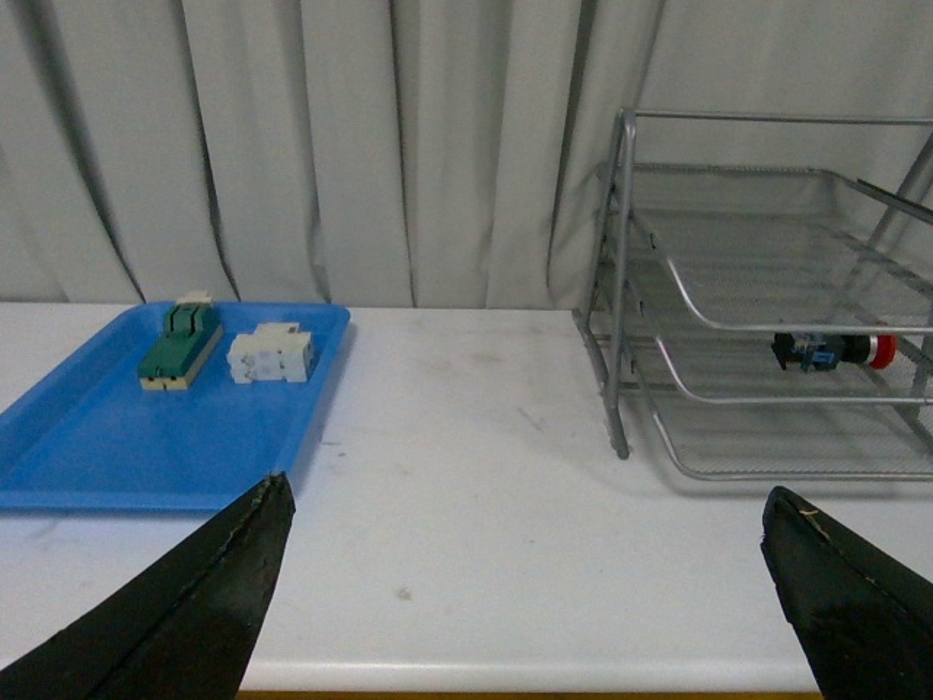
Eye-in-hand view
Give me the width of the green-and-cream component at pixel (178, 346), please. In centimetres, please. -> Roughly 5.7 centimetres.
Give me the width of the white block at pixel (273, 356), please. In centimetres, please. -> Roughly 8.4 centimetres.
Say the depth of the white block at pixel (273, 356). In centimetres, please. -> The depth is 59.1 centimetres.
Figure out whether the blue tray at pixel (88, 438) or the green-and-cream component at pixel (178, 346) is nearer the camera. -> That's the blue tray.
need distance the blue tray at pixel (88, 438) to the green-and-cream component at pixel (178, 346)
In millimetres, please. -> Roughly 128 millimetres.
